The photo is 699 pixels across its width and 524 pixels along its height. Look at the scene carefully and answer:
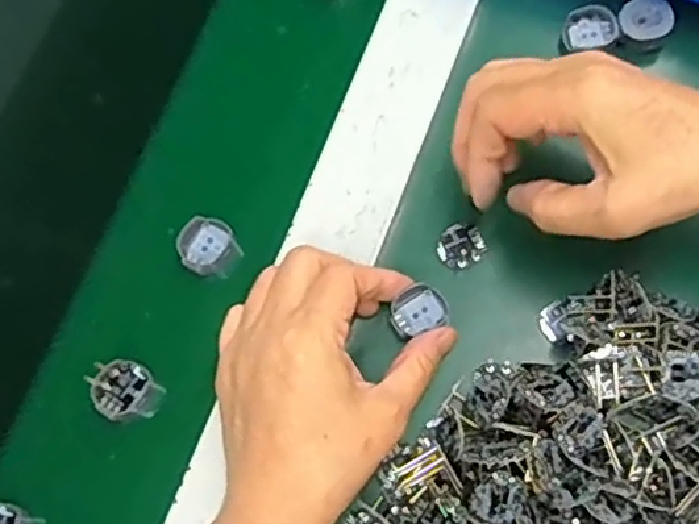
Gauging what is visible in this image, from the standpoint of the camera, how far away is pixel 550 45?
428mm

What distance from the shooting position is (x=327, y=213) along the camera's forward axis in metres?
0.42

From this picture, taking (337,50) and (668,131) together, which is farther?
(337,50)

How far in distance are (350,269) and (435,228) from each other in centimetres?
6.7

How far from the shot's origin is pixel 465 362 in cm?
39.0

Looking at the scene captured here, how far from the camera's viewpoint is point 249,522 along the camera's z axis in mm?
321

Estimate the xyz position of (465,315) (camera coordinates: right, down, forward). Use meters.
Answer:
(0.061, 0.028, 0.397)

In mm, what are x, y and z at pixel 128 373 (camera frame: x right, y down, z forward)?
(-109, 57, 404)

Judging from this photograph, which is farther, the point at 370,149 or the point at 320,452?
the point at 370,149

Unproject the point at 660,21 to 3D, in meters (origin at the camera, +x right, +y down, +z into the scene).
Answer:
(0.166, -0.127, 0.410)

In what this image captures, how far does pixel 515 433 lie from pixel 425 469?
0.144 feet

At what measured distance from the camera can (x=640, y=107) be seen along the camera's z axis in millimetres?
310

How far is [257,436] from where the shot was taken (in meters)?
0.34

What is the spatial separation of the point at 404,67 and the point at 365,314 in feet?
0.47

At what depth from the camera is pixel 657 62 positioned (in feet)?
1.39

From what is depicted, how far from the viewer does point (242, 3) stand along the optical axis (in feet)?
1.57

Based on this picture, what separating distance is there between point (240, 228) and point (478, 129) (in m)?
0.16

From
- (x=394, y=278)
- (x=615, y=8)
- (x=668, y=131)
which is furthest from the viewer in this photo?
(x=615, y=8)

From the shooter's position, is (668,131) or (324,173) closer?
(668,131)

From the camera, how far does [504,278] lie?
0.40 metres

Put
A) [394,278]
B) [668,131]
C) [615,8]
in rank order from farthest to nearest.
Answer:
1. [615,8]
2. [394,278]
3. [668,131]

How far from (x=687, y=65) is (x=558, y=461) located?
235 mm

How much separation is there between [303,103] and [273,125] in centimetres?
2.1
